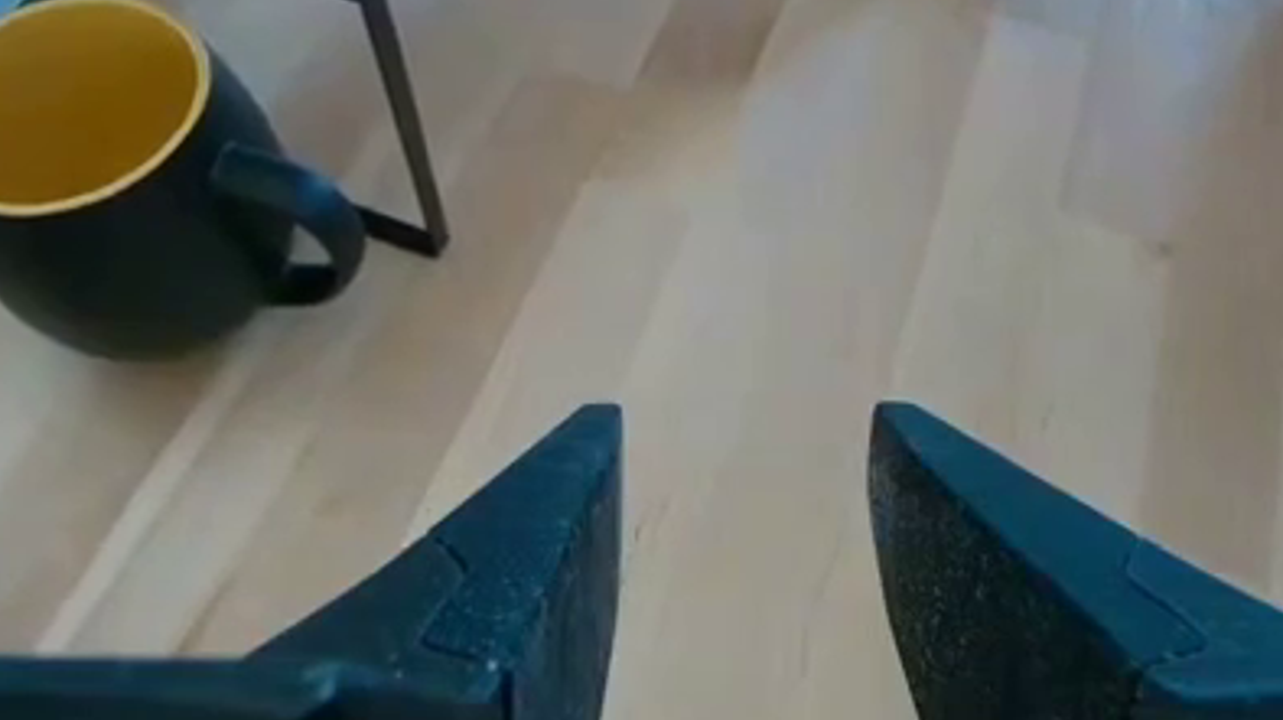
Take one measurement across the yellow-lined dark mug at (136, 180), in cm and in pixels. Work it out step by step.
Actual size ≈ 9.8 cm
Endpoints: (5, 301), (240, 85)
Apparent size = √((240 - 5)² + (301 - 85)²) = 319 px
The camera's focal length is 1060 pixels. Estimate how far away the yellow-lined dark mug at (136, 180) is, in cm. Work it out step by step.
Distance from the camera = focal length × actual size / apparent size = 1060 × 9.8 / 319 = 32.6 cm
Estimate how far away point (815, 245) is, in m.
0.423
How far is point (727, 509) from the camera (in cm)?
36.4
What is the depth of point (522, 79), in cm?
46.5
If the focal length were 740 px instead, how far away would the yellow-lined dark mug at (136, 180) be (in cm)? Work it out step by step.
Distance from the camera = focal length × actual size / apparent size = 740 × 9.8 / 319 = 22.7 cm
